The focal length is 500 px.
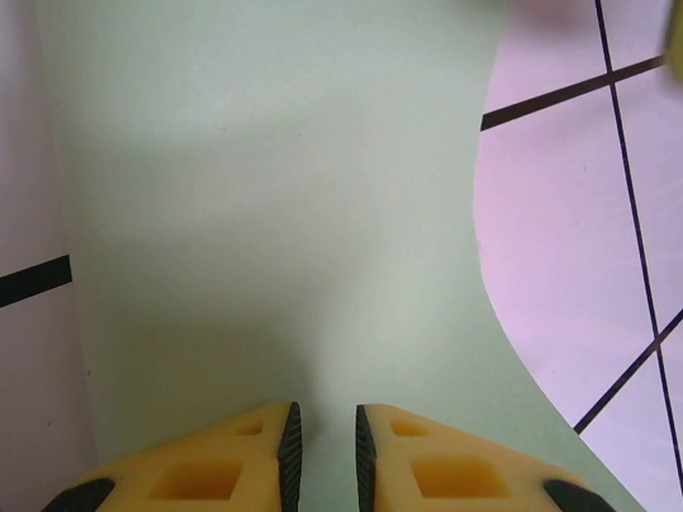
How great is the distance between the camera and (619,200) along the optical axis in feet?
0.578

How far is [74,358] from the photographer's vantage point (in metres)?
0.074

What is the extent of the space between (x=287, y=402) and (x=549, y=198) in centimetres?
10.1

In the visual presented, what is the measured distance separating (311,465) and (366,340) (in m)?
0.027

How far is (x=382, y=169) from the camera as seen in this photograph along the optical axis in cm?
10.9

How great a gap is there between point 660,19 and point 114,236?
218mm

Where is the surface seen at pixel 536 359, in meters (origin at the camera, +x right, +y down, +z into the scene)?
(0.056, 0.030, 0.147)

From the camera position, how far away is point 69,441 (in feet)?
0.241

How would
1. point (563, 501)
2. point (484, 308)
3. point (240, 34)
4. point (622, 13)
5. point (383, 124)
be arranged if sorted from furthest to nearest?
point (622, 13), point (484, 308), point (383, 124), point (240, 34), point (563, 501)

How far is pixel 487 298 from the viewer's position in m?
0.133

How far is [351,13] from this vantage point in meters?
0.102

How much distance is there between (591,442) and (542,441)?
0.028m

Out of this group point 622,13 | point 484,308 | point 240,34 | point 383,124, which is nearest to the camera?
point 240,34

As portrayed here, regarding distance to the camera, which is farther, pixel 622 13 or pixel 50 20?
pixel 622 13

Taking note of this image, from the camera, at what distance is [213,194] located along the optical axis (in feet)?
0.283

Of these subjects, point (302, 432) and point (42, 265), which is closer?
point (42, 265)

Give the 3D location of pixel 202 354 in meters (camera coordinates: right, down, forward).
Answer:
(-0.024, 0.017, 0.085)

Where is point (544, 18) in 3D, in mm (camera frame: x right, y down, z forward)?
(60, -70, 148)

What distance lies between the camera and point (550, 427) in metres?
0.151

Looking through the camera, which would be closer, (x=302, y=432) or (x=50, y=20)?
(x=50, y=20)

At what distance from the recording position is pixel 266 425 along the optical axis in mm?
80

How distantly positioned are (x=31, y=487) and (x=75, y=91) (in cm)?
5.8

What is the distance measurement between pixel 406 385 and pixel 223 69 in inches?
3.01
